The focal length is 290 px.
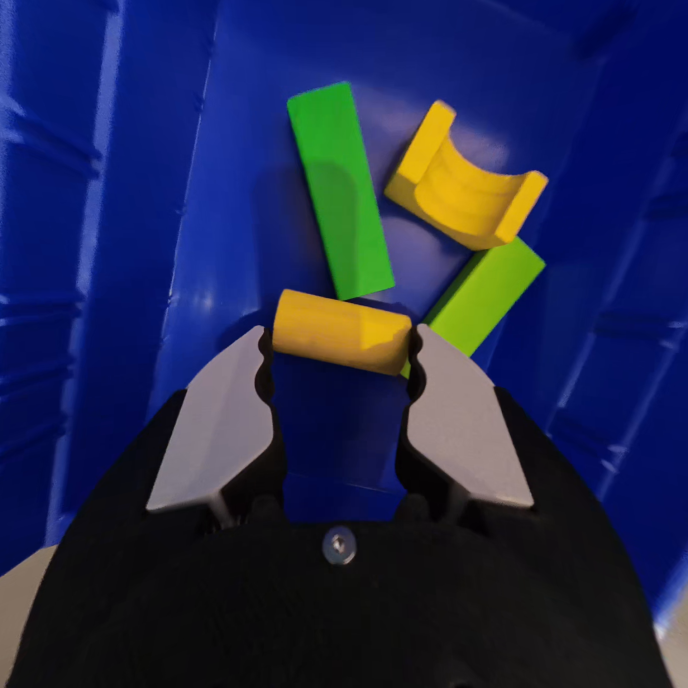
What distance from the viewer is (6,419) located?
87 millimetres

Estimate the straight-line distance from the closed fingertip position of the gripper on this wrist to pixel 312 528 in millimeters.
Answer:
101

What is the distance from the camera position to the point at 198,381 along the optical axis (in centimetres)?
9.3

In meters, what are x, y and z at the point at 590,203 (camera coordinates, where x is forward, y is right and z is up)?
(0.136, 0.116, 0.066)

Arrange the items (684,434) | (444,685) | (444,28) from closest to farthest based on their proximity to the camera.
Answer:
(444,685), (684,434), (444,28)

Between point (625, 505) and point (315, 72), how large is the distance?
21.7 centimetres

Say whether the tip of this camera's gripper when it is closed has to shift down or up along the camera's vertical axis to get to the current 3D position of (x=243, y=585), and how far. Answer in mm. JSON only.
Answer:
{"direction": "down", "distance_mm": 45}

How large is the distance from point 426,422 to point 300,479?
12.5cm

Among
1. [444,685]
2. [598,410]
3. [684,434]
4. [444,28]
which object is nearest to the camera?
[444,685]

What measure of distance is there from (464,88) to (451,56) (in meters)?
0.015

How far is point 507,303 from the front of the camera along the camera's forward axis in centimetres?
15.0

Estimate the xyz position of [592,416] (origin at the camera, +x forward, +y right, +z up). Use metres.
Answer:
(0.115, 0.099, -0.029)

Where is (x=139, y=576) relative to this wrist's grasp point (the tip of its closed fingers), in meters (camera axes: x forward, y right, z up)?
(-0.095, -0.034, -0.047)

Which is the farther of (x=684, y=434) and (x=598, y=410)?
(x=598, y=410)

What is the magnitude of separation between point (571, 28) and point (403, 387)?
0.189 metres

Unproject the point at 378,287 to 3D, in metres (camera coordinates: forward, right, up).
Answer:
(0.141, 0.017, 0.028)

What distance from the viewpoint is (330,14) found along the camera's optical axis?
0.428 ft

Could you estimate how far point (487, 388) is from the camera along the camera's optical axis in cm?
9.1

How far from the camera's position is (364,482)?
0.184 metres

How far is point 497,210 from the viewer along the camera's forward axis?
0.133 m

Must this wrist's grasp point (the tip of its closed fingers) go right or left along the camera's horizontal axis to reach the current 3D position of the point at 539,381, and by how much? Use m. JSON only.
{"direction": "right", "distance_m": 0.096}

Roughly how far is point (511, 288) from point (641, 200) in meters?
0.055

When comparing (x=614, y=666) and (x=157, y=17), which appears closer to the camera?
(x=614, y=666)

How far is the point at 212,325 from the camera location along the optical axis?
154 mm

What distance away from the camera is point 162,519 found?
0.058 meters

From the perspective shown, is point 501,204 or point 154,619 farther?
point 501,204

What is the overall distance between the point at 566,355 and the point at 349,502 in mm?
140
